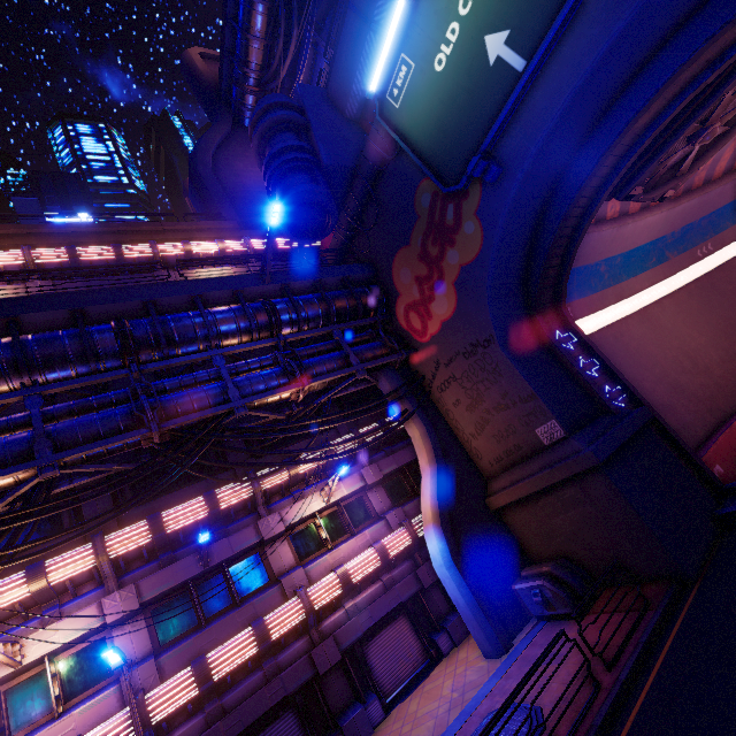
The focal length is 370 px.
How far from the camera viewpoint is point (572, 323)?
1591 cm

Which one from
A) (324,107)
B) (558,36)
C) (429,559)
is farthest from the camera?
(324,107)

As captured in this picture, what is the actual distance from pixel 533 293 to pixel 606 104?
243 inches

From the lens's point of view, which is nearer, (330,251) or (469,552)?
(469,552)

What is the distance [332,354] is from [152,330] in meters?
6.56

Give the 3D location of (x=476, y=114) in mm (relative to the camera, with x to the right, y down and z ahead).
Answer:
(3368, -7860, 11406)

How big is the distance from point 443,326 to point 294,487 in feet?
30.8

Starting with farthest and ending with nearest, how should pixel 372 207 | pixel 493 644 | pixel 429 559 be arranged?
pixel 372 207 > pixel 429 559 > pixel 493 644

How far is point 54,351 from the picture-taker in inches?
418

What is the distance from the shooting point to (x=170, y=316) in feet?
41.7

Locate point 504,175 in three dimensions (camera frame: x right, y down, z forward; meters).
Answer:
(4.38, -6.19, 11.83)

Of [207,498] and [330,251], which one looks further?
[330,251]

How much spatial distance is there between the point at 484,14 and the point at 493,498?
15.9 metres

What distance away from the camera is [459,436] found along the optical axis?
16.2 meters

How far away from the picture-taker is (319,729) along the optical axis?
12.0 m

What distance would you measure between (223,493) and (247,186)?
1064 inches

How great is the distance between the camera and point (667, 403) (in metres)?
16.4

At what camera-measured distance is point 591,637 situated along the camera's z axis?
32.8 ft

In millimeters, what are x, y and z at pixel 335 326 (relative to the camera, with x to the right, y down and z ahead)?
(-1416, -1813, 15898)

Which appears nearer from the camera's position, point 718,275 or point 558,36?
point 558,36

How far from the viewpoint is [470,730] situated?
931 centimetres

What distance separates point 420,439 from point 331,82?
18.9 m

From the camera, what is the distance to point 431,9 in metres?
11.7
